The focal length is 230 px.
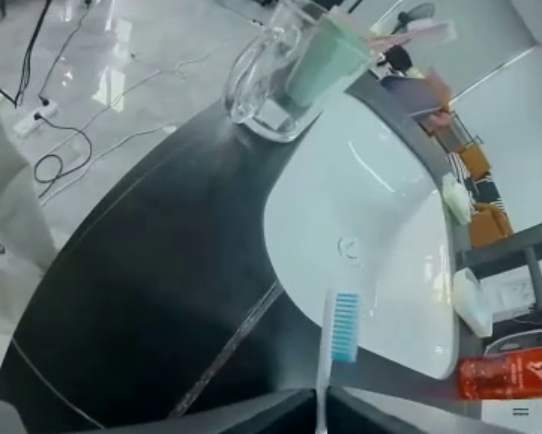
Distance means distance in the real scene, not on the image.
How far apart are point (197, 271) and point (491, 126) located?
4.803 meters

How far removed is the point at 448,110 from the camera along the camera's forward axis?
9.068 feet

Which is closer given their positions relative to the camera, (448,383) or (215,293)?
(215,293)

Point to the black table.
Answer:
(132, 301)

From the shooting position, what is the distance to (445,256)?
0.966 feet

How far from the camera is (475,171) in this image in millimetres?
2750

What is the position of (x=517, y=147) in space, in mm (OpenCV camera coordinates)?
(3685, -1396, 2352)

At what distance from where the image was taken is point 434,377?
158 mm

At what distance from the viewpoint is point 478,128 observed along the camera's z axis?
2921mm

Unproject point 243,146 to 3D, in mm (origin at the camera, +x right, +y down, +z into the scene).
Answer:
(-22, -56, 187)

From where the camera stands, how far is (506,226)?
1.746m

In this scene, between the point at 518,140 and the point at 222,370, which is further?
the point at 518,140

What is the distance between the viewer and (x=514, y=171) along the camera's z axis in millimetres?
2231

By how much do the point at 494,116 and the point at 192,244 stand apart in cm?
477.3

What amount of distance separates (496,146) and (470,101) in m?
0.890

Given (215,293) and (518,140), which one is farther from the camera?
(518,140)

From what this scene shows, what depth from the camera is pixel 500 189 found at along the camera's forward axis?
231.7cm

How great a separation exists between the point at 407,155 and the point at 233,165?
41.9 cm

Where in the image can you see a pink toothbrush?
(425, 33)
